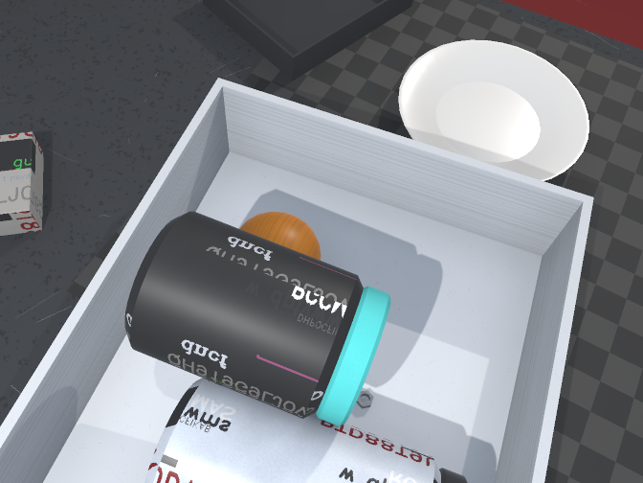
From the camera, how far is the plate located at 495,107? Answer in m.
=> about 0.531 m
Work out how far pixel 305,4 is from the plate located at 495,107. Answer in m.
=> about 0.199 m
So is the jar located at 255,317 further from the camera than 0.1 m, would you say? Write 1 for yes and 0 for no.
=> 1
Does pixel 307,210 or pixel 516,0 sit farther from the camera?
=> pixel 516,0
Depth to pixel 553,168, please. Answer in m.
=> about 0.486 m
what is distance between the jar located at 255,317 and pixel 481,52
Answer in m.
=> about 0.367 m
